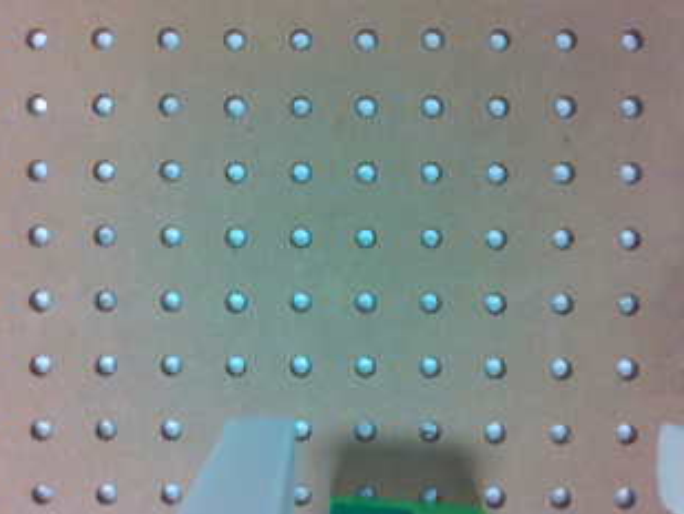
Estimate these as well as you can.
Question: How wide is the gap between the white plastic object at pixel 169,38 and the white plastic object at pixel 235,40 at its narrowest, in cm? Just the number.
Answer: 1.8

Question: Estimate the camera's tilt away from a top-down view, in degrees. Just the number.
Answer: 1

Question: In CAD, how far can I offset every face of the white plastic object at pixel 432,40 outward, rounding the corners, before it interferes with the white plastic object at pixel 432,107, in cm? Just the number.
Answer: 1.8

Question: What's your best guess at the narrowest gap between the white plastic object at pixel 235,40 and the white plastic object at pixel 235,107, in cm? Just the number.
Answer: 1.8

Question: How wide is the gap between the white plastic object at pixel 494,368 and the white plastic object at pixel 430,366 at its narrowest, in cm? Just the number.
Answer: 1.8

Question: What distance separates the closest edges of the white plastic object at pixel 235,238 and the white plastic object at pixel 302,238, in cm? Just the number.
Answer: 1.7

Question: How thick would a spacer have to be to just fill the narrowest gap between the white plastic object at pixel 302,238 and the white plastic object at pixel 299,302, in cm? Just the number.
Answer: 1.8

